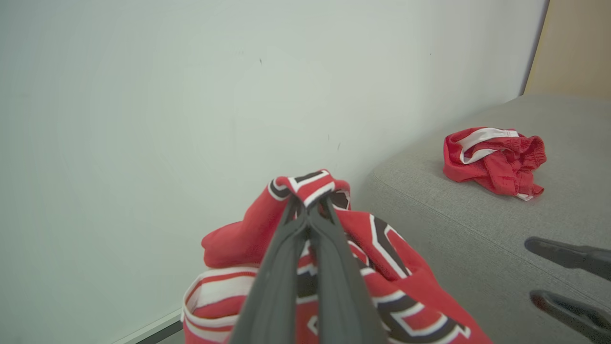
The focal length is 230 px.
camera range to the white skirting board at (158, 325) (meters):
0.534
width (the garment at (493, 156)) (meters):
0.111
